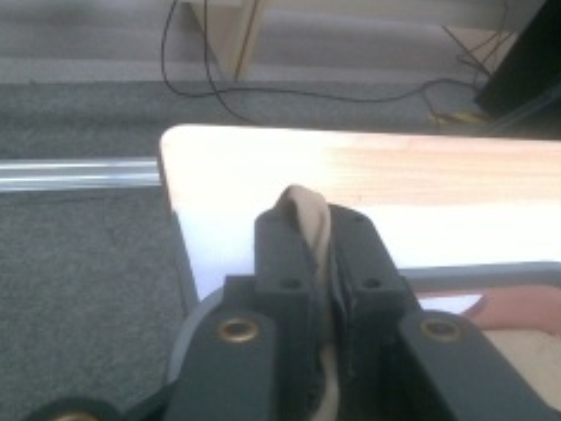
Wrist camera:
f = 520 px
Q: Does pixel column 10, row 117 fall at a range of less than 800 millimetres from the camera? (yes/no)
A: No.
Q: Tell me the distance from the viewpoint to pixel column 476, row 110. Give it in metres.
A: About 1.908 metres.
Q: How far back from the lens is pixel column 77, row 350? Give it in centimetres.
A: 89.0 centimetres from the camera.
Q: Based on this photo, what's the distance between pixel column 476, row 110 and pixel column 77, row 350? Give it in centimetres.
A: Best guess: 159.8 centimetres.
